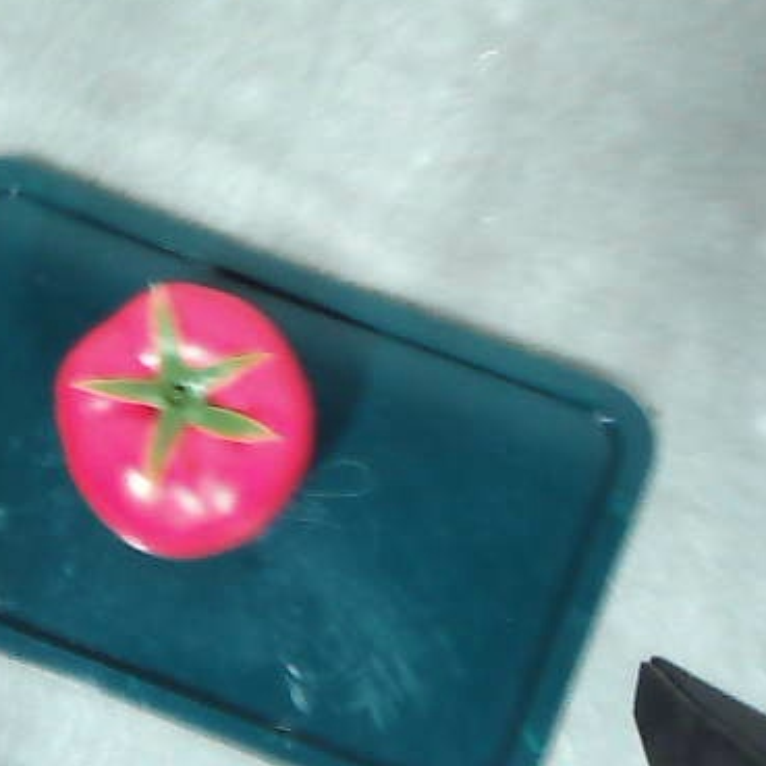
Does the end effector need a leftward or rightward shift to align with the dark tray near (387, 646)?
right
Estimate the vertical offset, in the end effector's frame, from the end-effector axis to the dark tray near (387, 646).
down by 10.0 cm
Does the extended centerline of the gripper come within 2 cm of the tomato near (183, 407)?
no
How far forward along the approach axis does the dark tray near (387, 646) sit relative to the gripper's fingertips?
about 17.0 cm
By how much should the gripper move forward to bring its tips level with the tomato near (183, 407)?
about 14.5 cm
